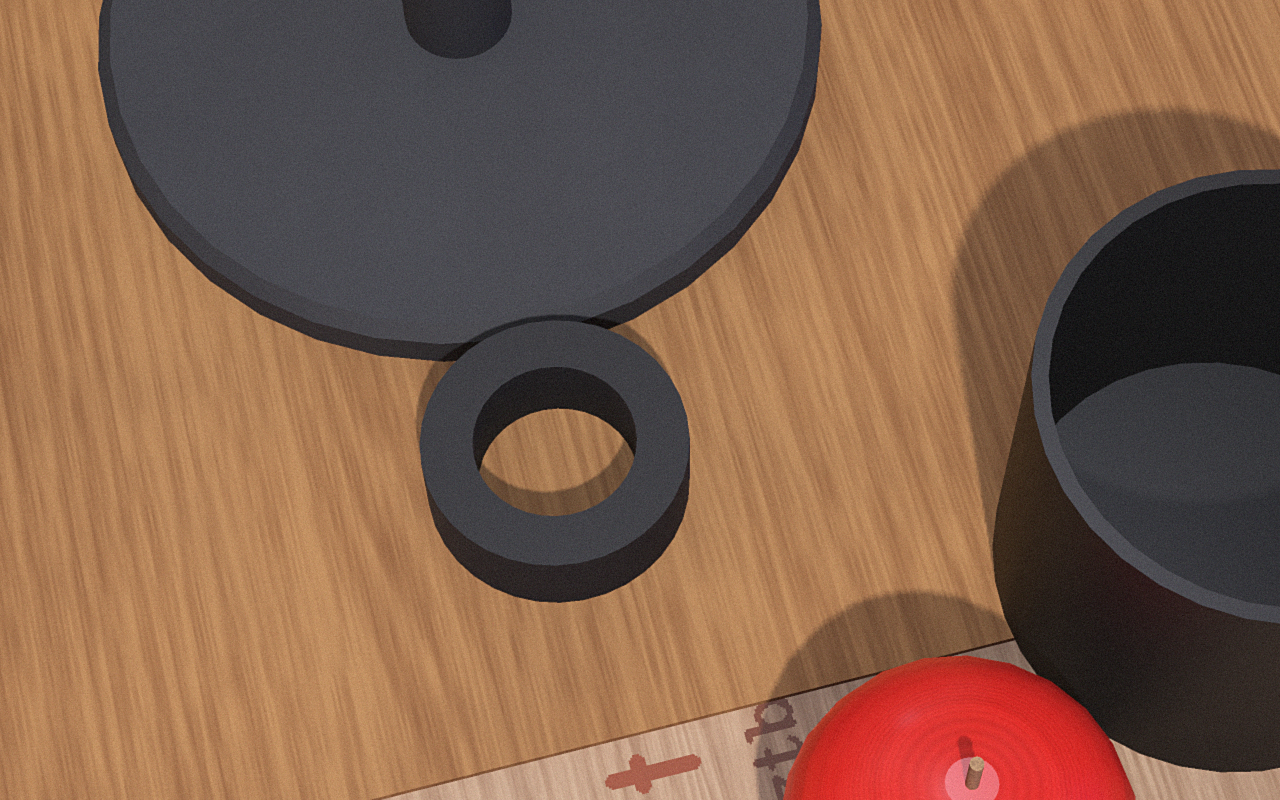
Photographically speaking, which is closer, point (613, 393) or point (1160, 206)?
point (1160, 206)

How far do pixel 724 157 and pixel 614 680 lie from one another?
0.367 feet

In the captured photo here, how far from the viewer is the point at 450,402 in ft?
1.936

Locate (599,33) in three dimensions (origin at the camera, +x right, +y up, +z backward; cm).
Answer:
(-0.8, 7.7, -63.3)

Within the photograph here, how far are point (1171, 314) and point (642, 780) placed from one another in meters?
0.137

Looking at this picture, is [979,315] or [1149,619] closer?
[1149,619]

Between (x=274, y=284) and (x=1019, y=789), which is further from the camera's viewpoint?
(x=274, y=284)

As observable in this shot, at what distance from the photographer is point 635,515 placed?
22.80 inches

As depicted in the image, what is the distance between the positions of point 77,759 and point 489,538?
9.0 cm

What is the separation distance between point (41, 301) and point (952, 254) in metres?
0.188

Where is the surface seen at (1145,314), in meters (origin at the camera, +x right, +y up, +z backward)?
(0.098, 0.016, -0.582)

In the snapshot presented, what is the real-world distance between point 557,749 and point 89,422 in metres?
0.119

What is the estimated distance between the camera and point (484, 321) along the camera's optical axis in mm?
604

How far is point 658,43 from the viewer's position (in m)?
0.631

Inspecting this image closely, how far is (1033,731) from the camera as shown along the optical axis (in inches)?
20.51

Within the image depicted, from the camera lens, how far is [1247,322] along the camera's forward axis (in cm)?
59.1

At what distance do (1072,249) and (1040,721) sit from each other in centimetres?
13.5

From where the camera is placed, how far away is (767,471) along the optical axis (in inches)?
23.76

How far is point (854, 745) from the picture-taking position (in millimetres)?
524

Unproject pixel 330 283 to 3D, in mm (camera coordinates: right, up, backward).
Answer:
(-62, 23, -608)

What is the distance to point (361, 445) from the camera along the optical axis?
60.8cm
